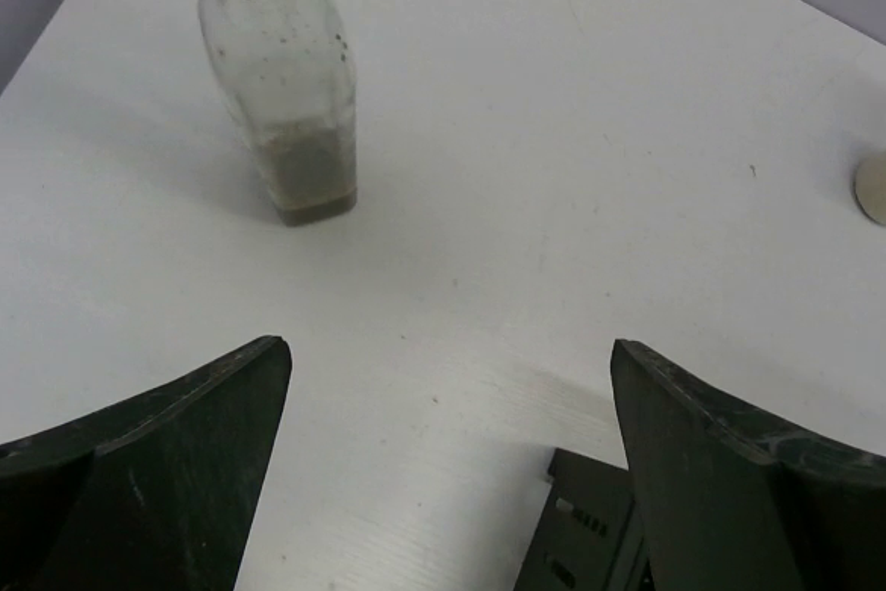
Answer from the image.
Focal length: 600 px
1. What is the separation between the fingertips and the small jar located at (279, 55)?
(A) 13.3 centimeters
(B) 25.9 centimeters
A
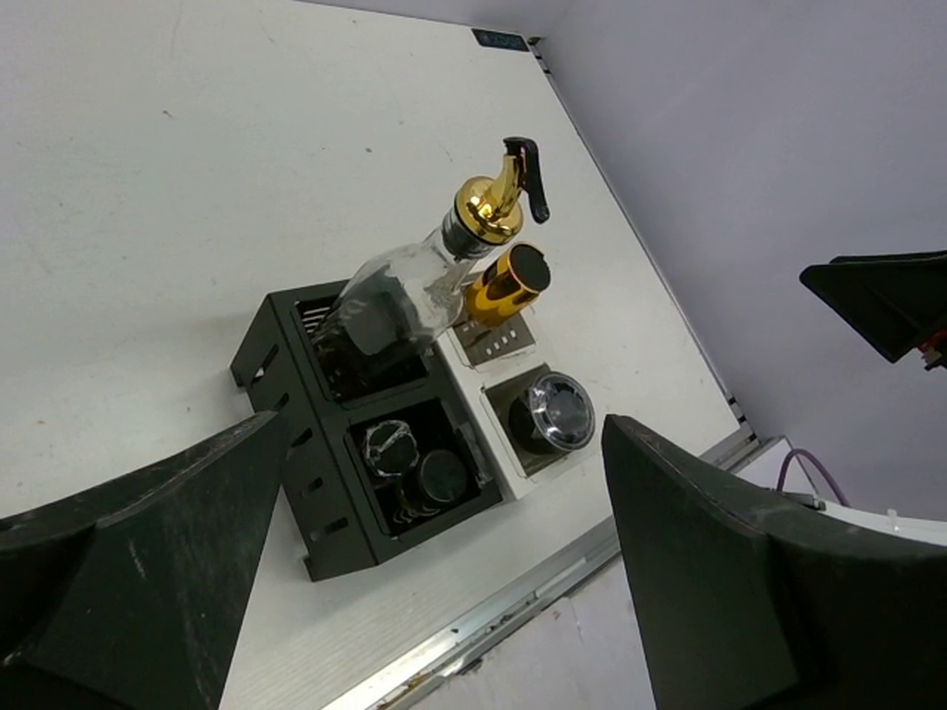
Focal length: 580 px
2. What is the separation between the fingertips and the gold-capped bottle located at (403, 299)?
(A) 2.0 centimeters
(B) 18.1 centimeters
(C) 4.2 centimeters
(D) 8.7 centimeters
B
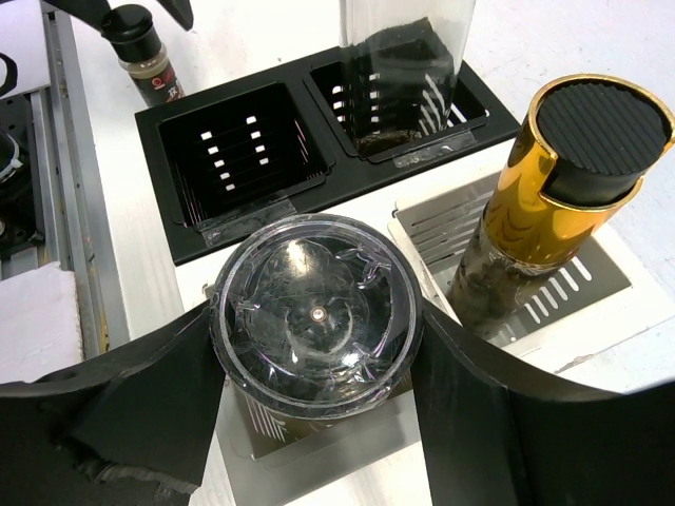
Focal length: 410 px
3. What is the separation between the fingertips and the gold pourer located at (594, 132)?
(A) 6.0 centimeters
(B) 10.4 centimeters
B
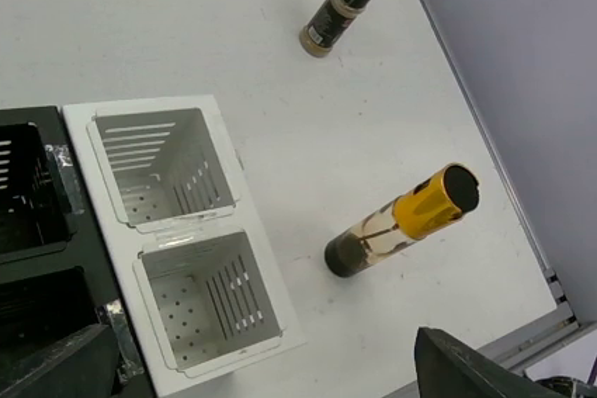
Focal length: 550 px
4. What is the separation between the fingertips and the gold pourer located at (438, 201)?
(A) 44.9 centimeters
(B) 98.3 centimeters
(C) 30.4 centimeters
(D) 66.5 centimeters
C
